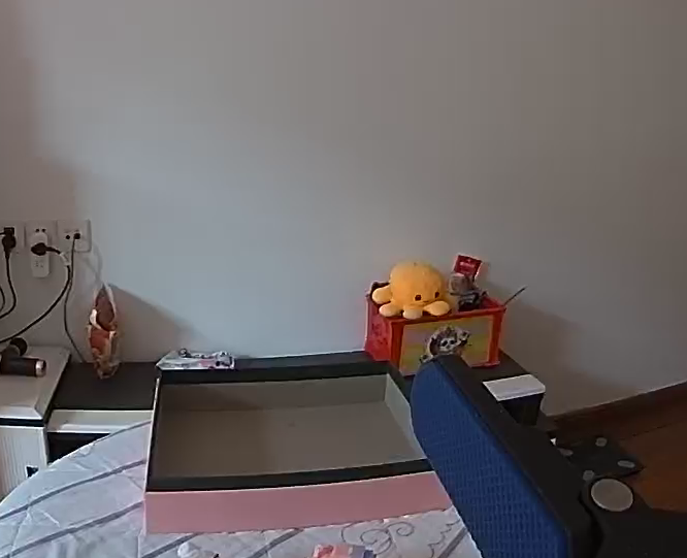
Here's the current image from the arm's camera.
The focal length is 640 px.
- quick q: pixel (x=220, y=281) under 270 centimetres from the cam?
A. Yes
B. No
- A
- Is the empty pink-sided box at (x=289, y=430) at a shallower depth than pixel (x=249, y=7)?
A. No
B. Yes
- B
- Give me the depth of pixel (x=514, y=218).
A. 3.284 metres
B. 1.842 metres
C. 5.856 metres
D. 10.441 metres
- B
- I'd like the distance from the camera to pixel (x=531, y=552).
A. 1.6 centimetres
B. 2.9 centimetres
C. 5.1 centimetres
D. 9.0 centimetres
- D
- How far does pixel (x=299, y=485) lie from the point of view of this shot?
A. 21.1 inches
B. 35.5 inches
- A
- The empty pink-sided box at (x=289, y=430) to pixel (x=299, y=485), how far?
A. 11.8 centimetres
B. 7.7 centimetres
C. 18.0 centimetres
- C
